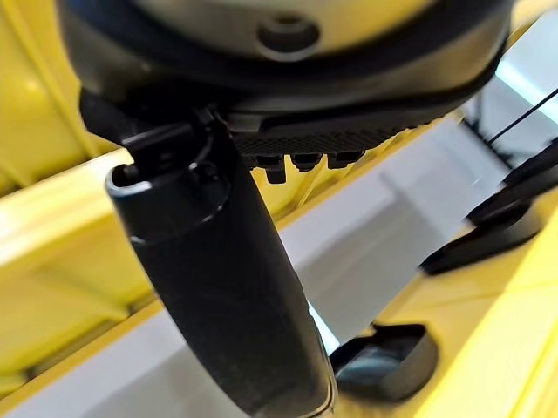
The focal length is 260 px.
Tell me how far into the scene point (317,401) sits, measured from the camera. Give it in inches. 3.6 inches.
Which of the two, point (146,246) or point (236,393), is further from the camera? Point (236,393).
Let me know the depth of point (207,46). Give it in inches. 1.8 inches.
Find the distance between point (236,393) and point (282,253). Give it in inches. 1.8 inches.
Depth reading at point (208,320)? Give it in inches. 2.6 inches.
Find the distance between point (282,253) and the camera. Give it in inches. 2.9 inches.
How far does point (262,326) lie from the point of view of this shot? Give it in inches. 2.8 inches.
